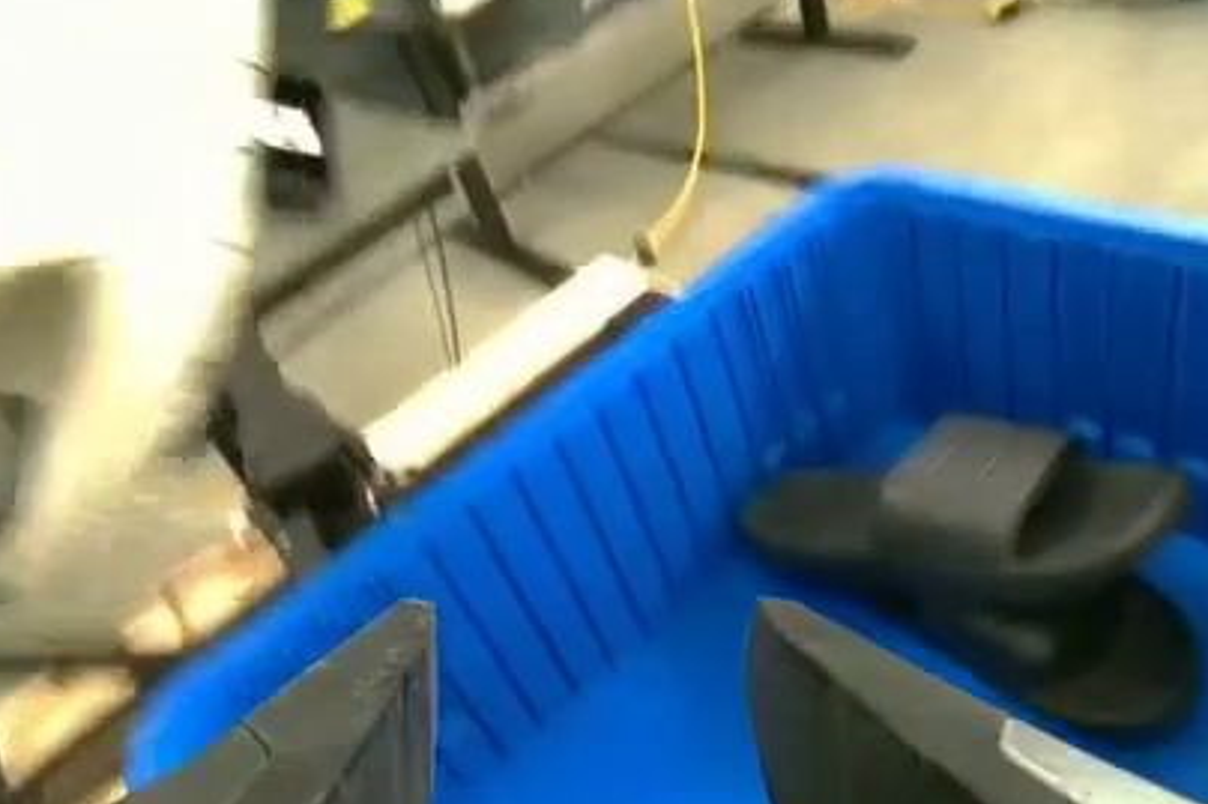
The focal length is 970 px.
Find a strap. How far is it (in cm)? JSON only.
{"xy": [961, 488], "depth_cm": 52.1}
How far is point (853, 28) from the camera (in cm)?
350.3
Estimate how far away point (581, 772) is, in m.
0.617
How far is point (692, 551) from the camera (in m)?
0.664
